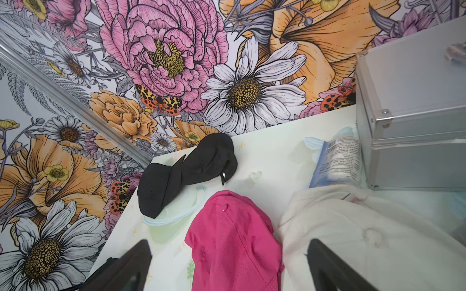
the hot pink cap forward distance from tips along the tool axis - 0.117 m
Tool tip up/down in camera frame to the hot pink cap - down
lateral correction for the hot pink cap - right
